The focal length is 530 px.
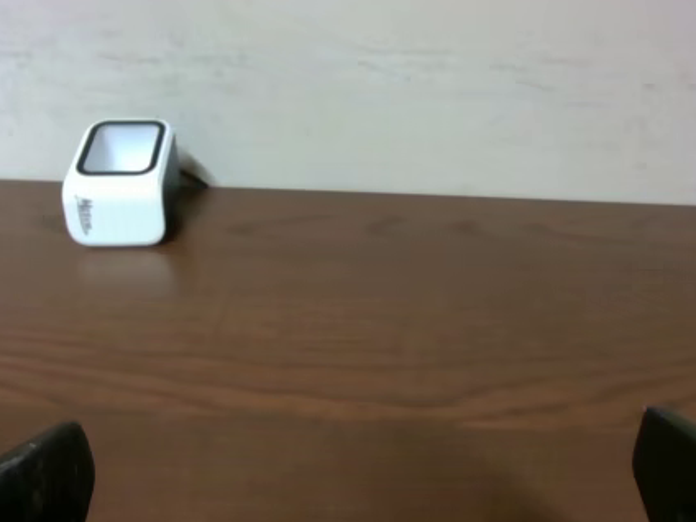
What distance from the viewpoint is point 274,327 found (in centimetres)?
38.8

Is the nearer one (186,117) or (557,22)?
(557,22)

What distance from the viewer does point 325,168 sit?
588 mm

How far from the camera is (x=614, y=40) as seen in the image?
0.503m

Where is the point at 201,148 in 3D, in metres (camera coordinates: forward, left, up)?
(0.587, 0.161, 0.123)

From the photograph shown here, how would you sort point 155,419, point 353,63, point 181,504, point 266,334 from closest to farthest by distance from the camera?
point 181,504
point 155,419
point 266,334
point 353,63

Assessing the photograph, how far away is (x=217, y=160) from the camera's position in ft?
1.945

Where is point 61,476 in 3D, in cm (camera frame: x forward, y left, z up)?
(8.3, 4.5, -3.4)

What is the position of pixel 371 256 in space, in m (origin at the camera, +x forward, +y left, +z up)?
(0.477, -0.021, 0.003)

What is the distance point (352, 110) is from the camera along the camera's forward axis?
55.5 cm

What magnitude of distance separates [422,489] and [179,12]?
18.86 inches

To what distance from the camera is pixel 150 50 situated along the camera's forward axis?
0.538 metres

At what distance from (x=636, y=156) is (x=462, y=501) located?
44.5 cm

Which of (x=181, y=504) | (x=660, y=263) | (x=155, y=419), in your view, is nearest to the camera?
(x=181, y=504)

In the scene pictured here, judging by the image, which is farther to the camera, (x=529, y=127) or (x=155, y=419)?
(x=529, y=127)

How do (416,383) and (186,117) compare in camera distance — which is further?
(186,117)

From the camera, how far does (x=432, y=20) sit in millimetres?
506

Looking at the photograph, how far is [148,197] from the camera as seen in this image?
0.461 m

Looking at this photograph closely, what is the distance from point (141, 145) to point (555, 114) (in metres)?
0.408

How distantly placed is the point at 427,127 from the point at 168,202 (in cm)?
27.1

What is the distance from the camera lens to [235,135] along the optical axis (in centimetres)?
57.7

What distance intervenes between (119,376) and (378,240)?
0.846 ft

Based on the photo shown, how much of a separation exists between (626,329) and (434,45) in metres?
0.313
